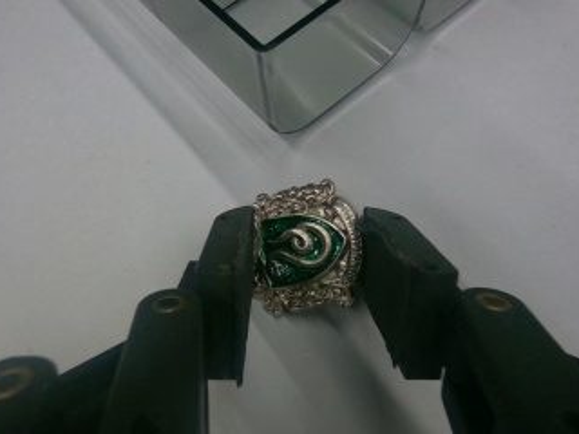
Next, the distance between the silver badge at column 306, row 246 and point column 476, row 120.
7.6 centimeters
What depth does the camera see the silver badge at column 306, row 246 at?
9.1 centimeters
In this picture, how far from the camera is point column 476, row 120?
12.7 centimeters
Can you tell how far point column 24, row 169 is from the camera?
12.9 centimeters
Tell me if point column 565, row 60 is nearer to the camera than 30 centimeters. Write 1 for yes and 0 for no.
1
How far is point column 198, row 216 from me, looking through this camera?
12.0 centimeters
So is point column 123, row 246 further from the camera than 30 centimeters, would you say? Write 1 for yes and 0 for no.
0
